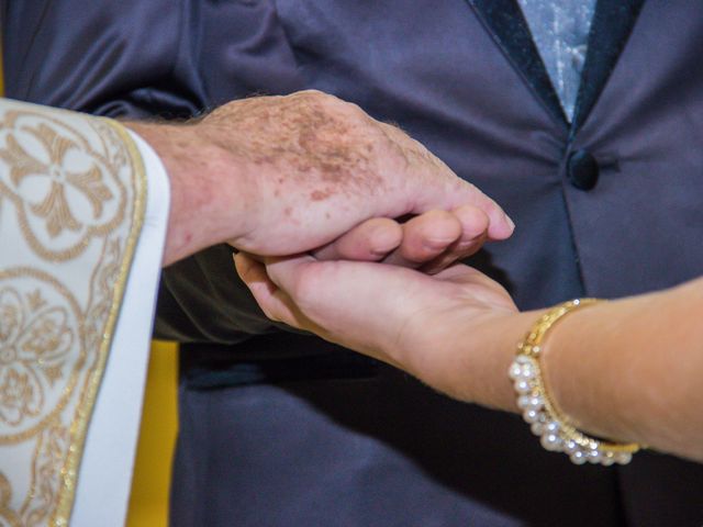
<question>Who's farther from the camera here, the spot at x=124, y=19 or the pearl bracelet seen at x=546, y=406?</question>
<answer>the spot at x=124, y=19</answer>
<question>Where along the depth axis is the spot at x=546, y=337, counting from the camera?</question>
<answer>708 mm</answer>
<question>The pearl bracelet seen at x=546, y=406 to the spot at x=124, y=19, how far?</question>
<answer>364 mm</answer>
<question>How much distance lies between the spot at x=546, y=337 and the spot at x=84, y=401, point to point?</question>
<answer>196 mm</answer>
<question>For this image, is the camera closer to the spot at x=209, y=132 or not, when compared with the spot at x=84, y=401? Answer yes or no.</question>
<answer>no</answer>
